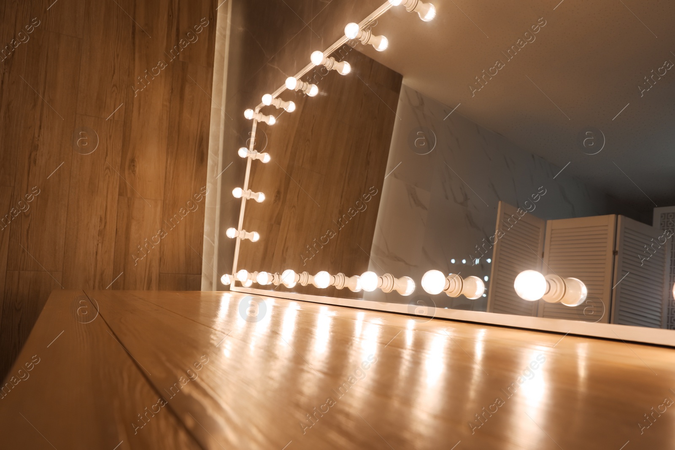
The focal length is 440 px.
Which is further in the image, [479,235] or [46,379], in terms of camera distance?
[479,235]

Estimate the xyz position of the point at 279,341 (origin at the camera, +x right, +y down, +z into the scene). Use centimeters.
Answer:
(-6, 11, 42)

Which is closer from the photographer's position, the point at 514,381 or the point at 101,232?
the point at 514,381

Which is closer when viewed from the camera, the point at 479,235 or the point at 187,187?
the point at 479,235

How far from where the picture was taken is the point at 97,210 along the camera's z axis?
213 cm

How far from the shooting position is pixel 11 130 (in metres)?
1.96

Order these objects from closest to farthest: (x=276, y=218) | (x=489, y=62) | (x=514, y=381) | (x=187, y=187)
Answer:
(x=514, y=381)
(x=489, y=62)
(x=276, y=218)
(x=187, y=187)

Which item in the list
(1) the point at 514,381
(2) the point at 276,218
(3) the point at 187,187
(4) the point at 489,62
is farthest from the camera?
(3) the point at 187,187

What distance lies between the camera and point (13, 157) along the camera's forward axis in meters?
1.96

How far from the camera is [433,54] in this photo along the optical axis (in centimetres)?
103

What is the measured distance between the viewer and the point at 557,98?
27.7 inches

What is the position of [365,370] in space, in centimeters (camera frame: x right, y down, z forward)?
(2, 9, 28)

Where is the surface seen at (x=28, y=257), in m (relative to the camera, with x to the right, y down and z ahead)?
(-1.38, 0.15, 1.98)

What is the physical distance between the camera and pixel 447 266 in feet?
2.95

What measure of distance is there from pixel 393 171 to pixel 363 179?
0.16m

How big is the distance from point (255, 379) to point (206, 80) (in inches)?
97.0

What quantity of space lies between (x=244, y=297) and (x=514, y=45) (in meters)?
1.04

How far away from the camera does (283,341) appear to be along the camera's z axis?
421 mm

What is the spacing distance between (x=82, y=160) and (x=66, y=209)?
0.24 m

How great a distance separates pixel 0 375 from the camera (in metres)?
1.97

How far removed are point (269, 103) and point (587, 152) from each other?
160 centimetres

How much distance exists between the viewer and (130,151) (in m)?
2.23

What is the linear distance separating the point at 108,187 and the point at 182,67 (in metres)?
0.76
